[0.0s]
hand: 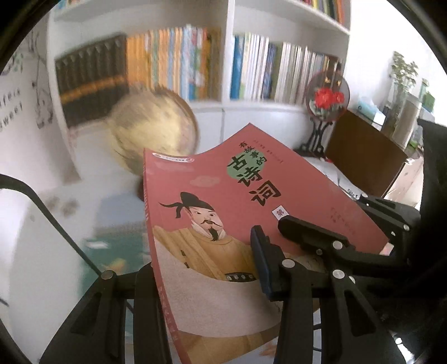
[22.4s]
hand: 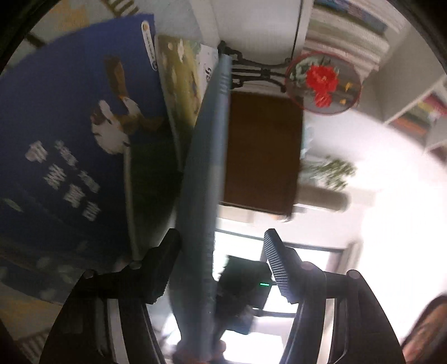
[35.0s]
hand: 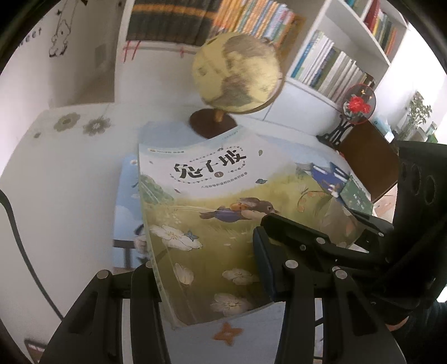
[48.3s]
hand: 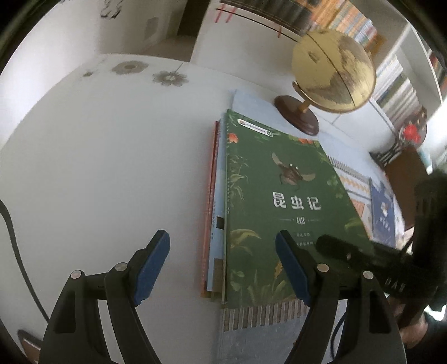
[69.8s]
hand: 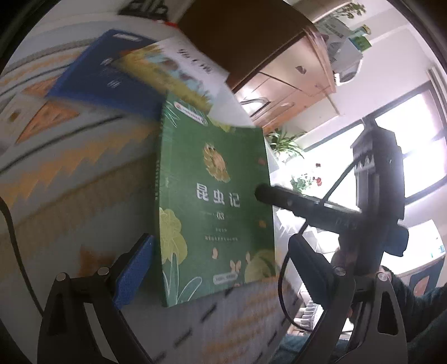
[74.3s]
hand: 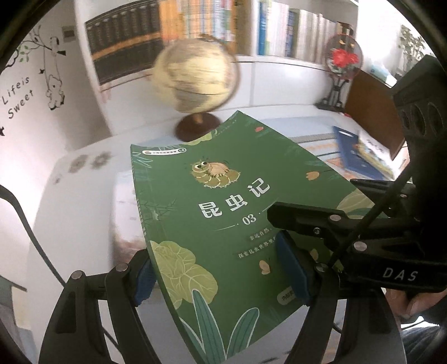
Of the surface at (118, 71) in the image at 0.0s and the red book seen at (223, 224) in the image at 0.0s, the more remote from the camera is the surface at (118, 71) in the image at 0.0s.
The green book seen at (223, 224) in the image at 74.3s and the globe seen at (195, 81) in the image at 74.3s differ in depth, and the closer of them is the green book.
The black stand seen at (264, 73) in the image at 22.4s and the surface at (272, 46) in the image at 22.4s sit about 81 mm from each other.
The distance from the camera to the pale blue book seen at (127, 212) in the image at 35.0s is 207 mm.
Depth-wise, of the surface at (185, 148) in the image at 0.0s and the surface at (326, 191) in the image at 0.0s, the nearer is the surface at (326, 191) in the image at 0.0s.
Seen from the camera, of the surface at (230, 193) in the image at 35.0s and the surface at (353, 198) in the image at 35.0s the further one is the surface at (353, 198) in the image at 35.0s.
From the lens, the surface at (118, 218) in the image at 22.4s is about 121 mm away.
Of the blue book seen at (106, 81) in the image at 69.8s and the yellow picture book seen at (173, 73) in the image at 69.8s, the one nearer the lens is the blue book.
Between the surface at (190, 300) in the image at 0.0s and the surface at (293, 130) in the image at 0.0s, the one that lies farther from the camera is the surface at (293, 130) in the image at 0.0s.
